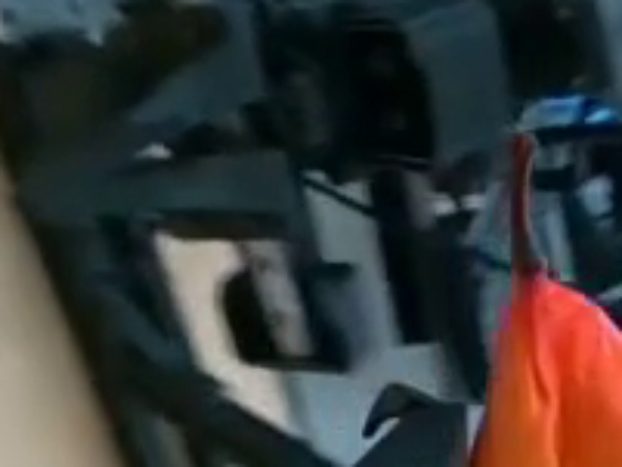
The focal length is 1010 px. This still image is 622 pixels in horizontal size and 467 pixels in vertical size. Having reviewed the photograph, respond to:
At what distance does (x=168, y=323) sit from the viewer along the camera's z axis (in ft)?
1.891

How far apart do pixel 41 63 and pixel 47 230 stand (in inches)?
3.23

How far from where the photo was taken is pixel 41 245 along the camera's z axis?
53.0 cm

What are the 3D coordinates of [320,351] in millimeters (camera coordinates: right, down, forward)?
(5, 41, 354)

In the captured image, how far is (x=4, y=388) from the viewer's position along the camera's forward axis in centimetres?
48.9

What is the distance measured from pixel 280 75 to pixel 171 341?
0.274 metres

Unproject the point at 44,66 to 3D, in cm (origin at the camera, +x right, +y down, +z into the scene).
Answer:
(-12.5, -8.0, 51.6)

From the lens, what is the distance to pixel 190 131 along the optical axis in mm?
318

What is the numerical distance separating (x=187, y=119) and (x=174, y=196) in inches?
0.90

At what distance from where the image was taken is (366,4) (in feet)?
1.104

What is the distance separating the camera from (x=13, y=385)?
49.3 cm

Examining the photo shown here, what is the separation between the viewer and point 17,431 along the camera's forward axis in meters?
0.489

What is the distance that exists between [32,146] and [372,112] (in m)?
0.247

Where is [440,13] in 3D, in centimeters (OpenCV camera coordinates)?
(4.2, -7.0, 31.7)

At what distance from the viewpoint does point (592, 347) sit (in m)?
0.094

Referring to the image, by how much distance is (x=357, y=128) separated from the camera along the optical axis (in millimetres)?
331
